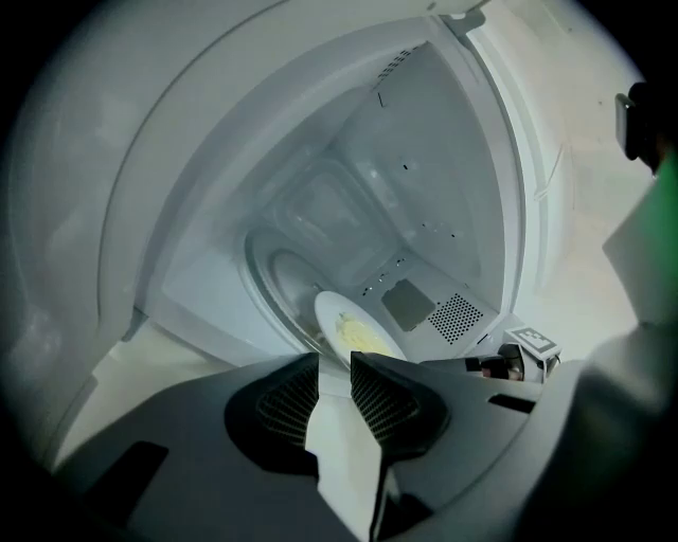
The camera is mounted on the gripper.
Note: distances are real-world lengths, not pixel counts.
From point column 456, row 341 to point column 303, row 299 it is 22 centimetres.
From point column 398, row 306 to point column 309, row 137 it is 30 centimetres.
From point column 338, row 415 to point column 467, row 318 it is 22 centimetres.
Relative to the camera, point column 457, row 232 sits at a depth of 17 centimetres.
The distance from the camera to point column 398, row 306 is 30 centimetres.
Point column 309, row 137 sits 15 centimetres from the camera.
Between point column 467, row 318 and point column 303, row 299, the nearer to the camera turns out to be point column 303, row 299.
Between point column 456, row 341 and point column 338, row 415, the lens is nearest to point column 338, row 415.
